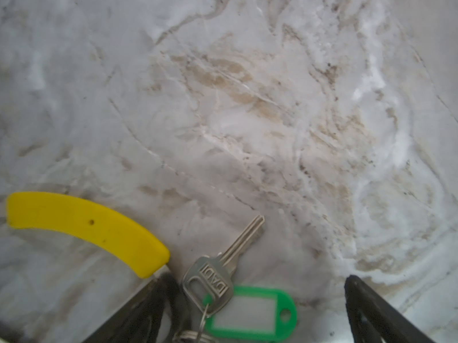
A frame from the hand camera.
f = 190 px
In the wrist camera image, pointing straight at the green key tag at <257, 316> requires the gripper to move down.
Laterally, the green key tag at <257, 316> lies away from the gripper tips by 0.3 centimeters right.
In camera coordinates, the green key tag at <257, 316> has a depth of 10.0 centimeters.
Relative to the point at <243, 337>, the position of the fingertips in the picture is higher.
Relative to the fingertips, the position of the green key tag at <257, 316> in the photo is lower.
